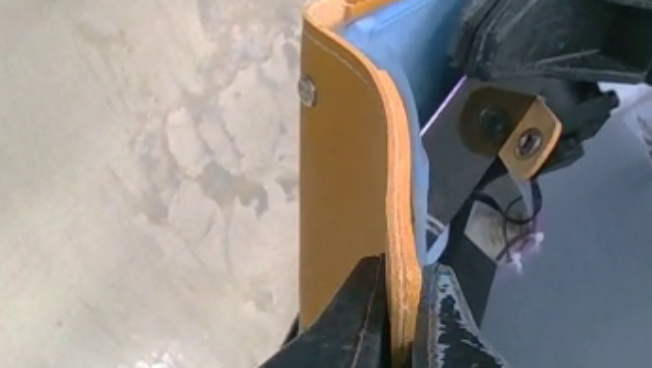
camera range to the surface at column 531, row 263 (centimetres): 65.2
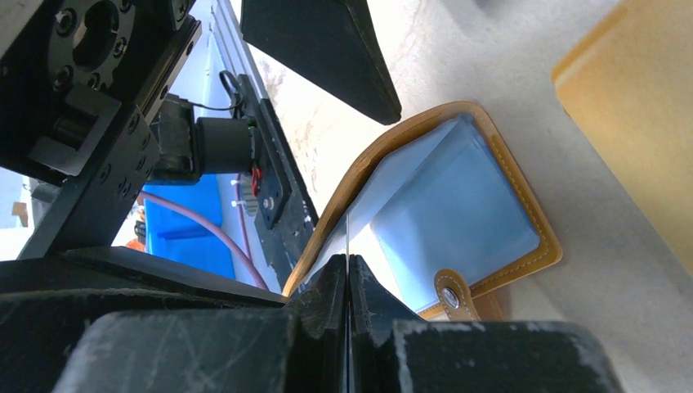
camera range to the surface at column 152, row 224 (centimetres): 52.5
